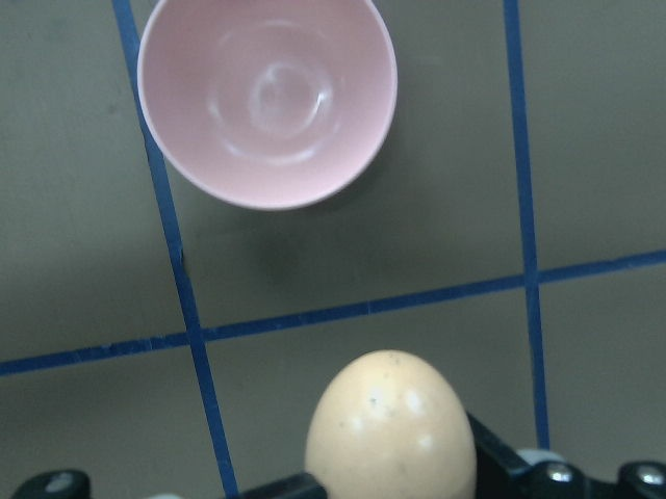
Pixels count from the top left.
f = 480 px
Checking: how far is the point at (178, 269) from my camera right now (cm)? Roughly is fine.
Approx. 31cm.
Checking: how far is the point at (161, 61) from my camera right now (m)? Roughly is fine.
Approx. 0.25m.
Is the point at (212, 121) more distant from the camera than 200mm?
Yes.
